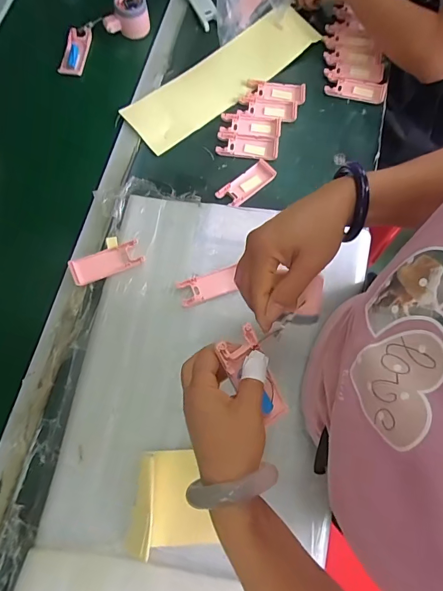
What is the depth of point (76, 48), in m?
0.67
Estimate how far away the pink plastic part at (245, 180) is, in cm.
61.7
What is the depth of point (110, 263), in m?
0.54
